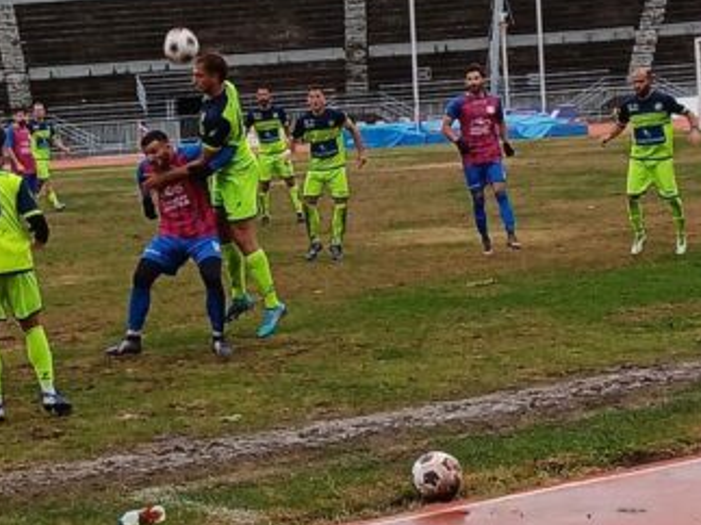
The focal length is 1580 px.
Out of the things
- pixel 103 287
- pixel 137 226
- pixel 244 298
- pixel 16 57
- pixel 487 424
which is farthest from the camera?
pixel 16 57

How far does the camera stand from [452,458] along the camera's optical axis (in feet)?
26.6

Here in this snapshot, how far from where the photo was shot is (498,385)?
1064 cm

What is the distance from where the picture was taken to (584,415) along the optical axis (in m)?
9.71

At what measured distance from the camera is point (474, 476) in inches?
326

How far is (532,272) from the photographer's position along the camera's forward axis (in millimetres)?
16297

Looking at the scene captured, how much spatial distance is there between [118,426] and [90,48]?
57.4 meters

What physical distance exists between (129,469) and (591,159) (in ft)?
87.6

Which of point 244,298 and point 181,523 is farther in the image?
point 244,298

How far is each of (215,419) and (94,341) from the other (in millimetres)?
3632

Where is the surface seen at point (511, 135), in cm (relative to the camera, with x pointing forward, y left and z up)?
(4843, -488, 387)

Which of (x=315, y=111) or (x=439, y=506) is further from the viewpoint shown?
(x=315, y=111)

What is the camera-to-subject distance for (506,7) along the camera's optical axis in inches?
2598

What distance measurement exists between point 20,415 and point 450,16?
191 ft

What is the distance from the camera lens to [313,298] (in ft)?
50.4

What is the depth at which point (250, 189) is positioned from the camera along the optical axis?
12735mm

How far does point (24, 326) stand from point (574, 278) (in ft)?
23.0

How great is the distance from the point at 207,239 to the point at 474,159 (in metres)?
6.57

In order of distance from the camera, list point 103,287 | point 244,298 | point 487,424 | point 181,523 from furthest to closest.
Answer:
point 103,287
point 244,298
point 487,424
point 181,523

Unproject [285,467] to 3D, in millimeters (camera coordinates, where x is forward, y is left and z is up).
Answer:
(8732, 362, -1138)

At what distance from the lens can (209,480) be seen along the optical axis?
335 inches

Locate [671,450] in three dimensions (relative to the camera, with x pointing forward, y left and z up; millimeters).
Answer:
(8789, -1763, -1033)

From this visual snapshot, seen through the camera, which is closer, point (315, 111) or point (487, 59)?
point (315, 111)
